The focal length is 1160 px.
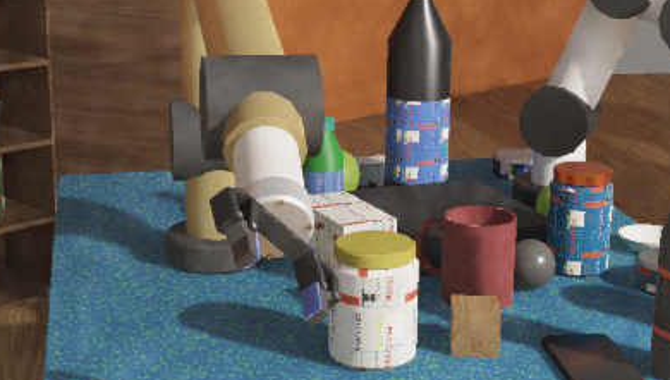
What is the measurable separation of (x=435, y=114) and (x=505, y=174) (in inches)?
9.46

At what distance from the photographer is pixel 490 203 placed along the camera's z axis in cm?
147.1

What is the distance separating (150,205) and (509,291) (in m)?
0.576

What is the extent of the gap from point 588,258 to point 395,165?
0.345 m

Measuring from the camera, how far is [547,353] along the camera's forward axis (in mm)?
1130

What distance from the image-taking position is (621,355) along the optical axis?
3.641 feet

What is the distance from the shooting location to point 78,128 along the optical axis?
286.0cm

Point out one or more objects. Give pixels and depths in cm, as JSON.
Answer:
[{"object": "phone", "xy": [598, 370], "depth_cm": 107.6}, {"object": "bottle", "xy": [418, 93], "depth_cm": 154.0}, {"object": "jar", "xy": [579, 219], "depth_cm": 131.6}]

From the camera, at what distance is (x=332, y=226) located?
1295 millimetres

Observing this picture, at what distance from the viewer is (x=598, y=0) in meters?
1.486

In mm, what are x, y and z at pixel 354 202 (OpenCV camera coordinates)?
(24, 14, 1363)

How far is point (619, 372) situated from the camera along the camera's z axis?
1072 mm

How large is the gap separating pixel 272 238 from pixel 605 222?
1.810 ft

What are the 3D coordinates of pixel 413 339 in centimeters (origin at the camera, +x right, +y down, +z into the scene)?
(7.5, 14.2, 110.3)

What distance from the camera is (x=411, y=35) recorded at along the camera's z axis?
1.527 metres
